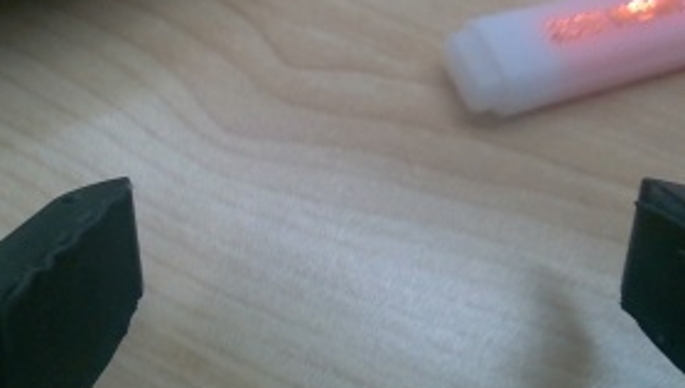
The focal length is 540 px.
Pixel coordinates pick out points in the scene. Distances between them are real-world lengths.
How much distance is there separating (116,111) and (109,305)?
71 millimetres

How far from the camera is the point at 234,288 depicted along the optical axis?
11.4 cm

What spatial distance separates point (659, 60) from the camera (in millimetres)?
130

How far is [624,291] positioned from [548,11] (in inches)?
2.87

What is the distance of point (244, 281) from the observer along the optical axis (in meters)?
0.115

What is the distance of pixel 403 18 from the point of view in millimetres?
147

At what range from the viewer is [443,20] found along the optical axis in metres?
0.146

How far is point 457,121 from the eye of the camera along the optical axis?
5.20 inches

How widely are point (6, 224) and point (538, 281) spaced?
0.119 meters

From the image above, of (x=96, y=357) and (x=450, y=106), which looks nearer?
(x=96, y=357)

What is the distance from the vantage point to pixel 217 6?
0.148 m

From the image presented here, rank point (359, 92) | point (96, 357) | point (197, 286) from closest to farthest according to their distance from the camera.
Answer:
point (96, 357), point (197, 286), point (359, 92)

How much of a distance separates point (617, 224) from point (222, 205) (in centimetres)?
8.9

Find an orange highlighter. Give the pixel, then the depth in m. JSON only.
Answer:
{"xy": [646, 23], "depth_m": 0.128}

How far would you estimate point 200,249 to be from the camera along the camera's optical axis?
0.117 meters

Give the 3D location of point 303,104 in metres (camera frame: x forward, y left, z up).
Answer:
(0.134, 0.010, 0.023)

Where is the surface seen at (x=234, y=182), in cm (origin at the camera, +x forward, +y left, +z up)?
(12.4, 2.5, 0.3)

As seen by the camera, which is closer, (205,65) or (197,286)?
(197,286)
